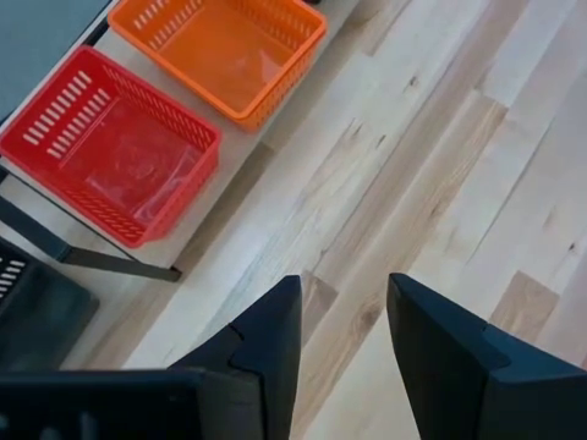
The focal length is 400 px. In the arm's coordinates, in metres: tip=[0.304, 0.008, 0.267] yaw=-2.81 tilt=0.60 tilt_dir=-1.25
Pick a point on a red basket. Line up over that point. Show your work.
Red basket: at (109, 142)
Where the gripper would land: (317, 315)
Gap right in the picture ≈ -0.196 m
Gap up in the picture ≈ 0.158 m
Picture right, in the arm's axes = (cos(yaw), sin(yaw)) = (cos(-2.81), sin(-2.81)) = (-0.946, -0.326)
Picture up, in the arm's axes = (-sin(yaw), cos(yaw)) = (0.326, -0.946)
Move = gap right · picture right + gap up · picture up = -0.196 · (-0.946, -0.326) + 0.158 · (0.326, -0.946) = (0.237, -0.086) m
New position = tip + move = (0.304, 0.008) + (0.237, -0.086) = (0.541, -0.078) m
Distance to move = √(0.237² + (-0.086)²) = 0.252 m
Lined up to begin with (within 0.02 m)? 0.252 ≥ 0.02, so no
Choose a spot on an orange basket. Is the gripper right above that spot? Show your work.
Orange basket: at (234, 47)
Where the gripper would land: (317, 315)
Gap right in the picture ≈ -0.080 m
Gap up in the picture ≈ 0.253 m
Picture right, in the arm's axes = (cos(yaw), sin(yaw)) = (cos(-2.81), sin(-2.81)) = (-0.946, -0.326)
Picture up, in the arm's axes = (-sin(yaw), cos(yaw)) = (0.326, -0.946)
Move = gap right · picture right + gap up · picture up = -0.080 · (-0.946, -0.326) + 0.253 · (0.326, -0.946) = (0.158, -0.213) m
New position = tip + move = (0.304, 0.008) + (0.158, -0.213) = (0.462, -0.205) m
Distance to move = √(0.158² + (-0.213)²) = 0.265 m
Lined up (within 0.02 m)? 0.265 ≥ 0.02, so no
